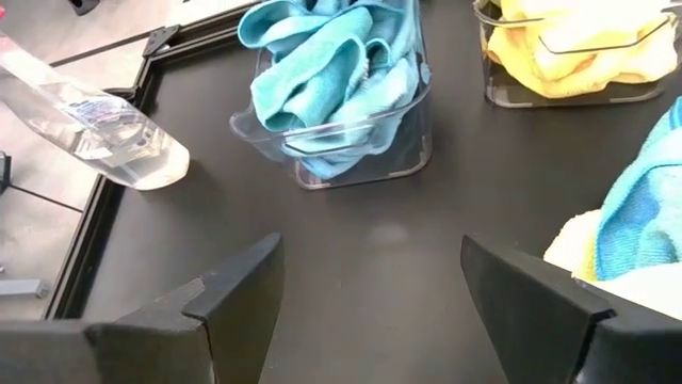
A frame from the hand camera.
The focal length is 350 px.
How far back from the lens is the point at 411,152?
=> 34.8 cm.
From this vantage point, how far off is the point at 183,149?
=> 42.8 cm.
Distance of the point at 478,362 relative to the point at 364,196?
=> 17.2 cm.
